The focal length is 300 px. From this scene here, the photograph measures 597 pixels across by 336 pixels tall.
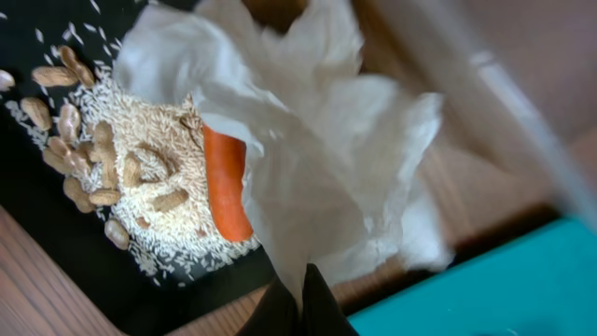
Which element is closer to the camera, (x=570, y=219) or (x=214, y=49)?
(x=214, y=49)

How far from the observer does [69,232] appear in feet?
0.685

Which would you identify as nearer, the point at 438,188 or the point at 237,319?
the point at 438,188

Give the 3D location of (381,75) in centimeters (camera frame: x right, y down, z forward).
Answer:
(5.0, -5.7, 18.6)

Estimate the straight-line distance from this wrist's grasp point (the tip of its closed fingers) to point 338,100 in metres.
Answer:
0.098

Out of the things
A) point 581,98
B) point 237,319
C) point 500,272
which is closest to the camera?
point 581,98

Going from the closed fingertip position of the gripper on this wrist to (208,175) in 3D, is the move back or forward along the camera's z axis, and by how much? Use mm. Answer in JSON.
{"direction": "forward", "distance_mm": 89}

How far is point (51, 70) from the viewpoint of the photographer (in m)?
0.193

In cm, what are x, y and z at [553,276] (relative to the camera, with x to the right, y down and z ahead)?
(18.0, 7.7, 21.3)

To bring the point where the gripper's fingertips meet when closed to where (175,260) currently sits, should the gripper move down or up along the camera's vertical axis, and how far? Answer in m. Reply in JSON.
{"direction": "down", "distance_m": 0.038}

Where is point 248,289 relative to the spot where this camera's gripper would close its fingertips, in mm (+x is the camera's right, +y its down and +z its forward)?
(-33, 46, 103)

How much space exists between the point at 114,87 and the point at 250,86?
0.107 meters

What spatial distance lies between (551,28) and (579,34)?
0.016 metres

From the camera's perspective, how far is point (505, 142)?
0.193 meters

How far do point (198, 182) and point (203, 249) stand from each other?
2.19 inches

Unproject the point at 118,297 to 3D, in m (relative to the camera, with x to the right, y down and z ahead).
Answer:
(-0.131, 0.093, 0.217)

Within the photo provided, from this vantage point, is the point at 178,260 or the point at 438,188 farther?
the point at 178,260

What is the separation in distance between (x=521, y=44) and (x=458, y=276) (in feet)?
0.515

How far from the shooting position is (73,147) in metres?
0.211

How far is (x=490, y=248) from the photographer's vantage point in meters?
0.215

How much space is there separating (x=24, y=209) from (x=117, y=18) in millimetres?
135

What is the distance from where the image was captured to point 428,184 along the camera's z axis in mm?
205

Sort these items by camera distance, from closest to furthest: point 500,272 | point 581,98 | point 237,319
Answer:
point 581,98
point 500,272
point 237,319

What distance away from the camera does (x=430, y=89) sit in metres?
0.188

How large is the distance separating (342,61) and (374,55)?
0.028m

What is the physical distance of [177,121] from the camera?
0.641 feet

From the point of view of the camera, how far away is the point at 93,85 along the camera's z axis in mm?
196
